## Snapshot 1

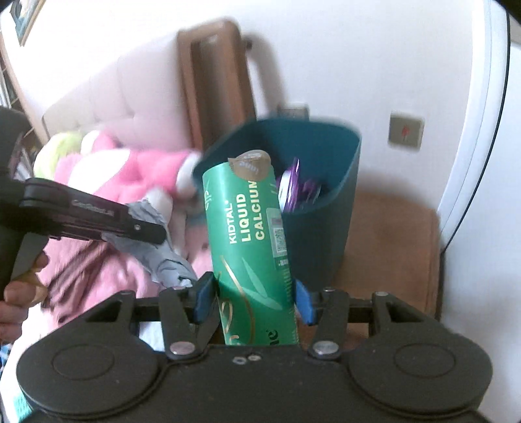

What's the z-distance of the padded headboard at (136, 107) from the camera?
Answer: Close to 58.5 centimetres.
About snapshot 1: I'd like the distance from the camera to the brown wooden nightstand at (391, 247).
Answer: 48.1 centimetres from the camera.
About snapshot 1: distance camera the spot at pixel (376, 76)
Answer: About 39.2 centimetres from the camera.
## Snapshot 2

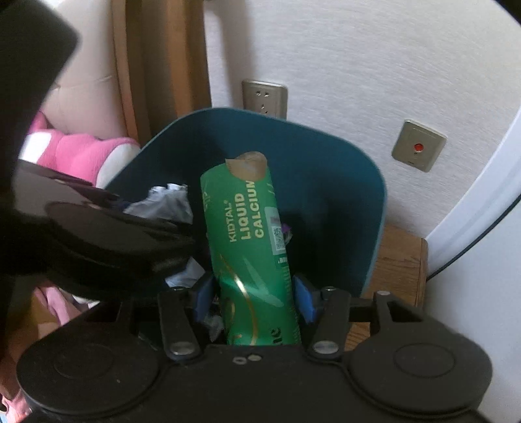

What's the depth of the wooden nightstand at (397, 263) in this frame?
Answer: Roughly 43.4 centimetres.
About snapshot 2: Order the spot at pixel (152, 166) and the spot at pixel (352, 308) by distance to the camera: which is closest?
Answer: The spot at pixel (352, 308), it seems.
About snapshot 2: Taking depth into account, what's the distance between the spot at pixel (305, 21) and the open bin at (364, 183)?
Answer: About 24.6 centimetres apart.
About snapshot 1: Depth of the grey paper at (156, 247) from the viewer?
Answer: I'd estimate 24.3 centimetres.
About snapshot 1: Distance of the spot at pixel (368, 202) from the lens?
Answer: Roughly 57.5 centimetres.
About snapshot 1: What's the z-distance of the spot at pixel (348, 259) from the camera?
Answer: It's 48.9 centimetres away.
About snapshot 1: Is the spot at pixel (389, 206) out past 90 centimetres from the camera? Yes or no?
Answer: No
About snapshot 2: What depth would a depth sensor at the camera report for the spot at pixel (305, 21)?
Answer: It's roughly 24.7 centimetres from the lens.
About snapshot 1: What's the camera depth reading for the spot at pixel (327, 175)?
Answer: It's roughly 41.3 centimetres from the lens.
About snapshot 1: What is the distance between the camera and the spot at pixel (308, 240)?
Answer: Estimated at 29.2 centimetres.
